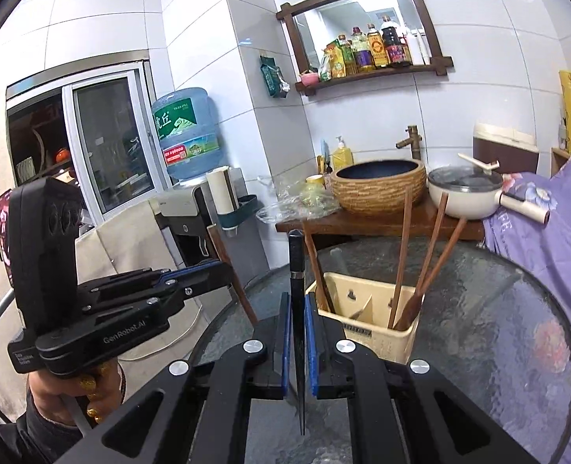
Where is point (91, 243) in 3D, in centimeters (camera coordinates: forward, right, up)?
(78.8, -83.3, -4.2)

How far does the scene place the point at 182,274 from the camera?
15.1 centimetres

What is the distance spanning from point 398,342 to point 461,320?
244mm

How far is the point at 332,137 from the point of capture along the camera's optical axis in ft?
3.838

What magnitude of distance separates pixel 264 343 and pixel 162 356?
1.293 meters

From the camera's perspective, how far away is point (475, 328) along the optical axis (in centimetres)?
29.9

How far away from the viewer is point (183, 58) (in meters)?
0.925

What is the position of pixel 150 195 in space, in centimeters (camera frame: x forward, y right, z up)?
(106.1, -67.3, 18.2)

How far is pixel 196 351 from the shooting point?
44.7 centimetres

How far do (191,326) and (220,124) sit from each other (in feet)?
3.489

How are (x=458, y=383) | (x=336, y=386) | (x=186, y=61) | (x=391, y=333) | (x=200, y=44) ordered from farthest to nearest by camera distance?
(x=186, y=61) → (x=200, y=44) → (x=458, y=383) → (x=391, y=333) → (x=336, y=386)

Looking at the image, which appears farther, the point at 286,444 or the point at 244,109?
the point at 244,109

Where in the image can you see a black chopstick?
(295, 266)

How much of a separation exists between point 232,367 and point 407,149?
1173mm

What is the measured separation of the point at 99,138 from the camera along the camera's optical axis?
87.1 cm

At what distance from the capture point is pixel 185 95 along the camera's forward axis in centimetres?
80.1

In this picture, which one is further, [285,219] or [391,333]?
[285,219]

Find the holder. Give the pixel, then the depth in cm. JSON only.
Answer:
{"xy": [404, 346], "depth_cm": 20.9}

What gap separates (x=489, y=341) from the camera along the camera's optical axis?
26.2cm
